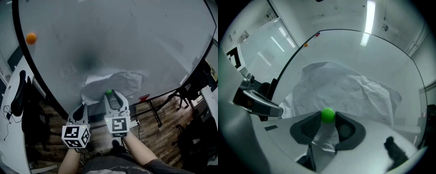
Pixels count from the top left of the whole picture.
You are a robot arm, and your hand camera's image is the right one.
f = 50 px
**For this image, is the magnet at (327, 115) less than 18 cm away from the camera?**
Yes.

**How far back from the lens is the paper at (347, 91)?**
Close to 11.3 cm.

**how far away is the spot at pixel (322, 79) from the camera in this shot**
About 13.6 cm.

